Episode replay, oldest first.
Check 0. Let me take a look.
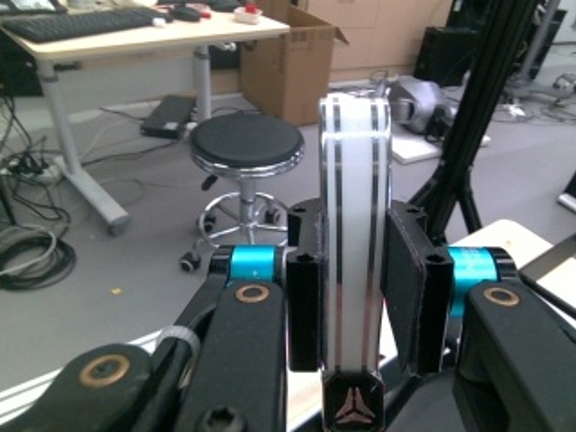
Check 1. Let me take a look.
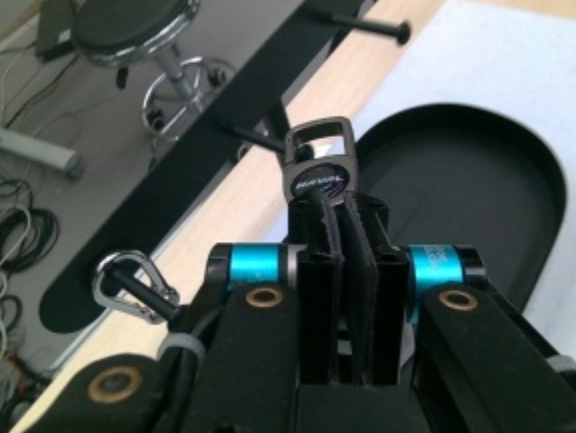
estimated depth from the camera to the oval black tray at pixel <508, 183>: 0.3 meters.
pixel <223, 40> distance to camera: 1.6 meters.
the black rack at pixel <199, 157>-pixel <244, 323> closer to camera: Pixel <244, 323>.
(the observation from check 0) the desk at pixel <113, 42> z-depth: 1.1 meters.
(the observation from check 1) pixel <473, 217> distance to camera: 0.3 meters.
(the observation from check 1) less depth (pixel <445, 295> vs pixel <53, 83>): Pixel <445, 295>.
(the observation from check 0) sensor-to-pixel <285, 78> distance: 2.1 meters.
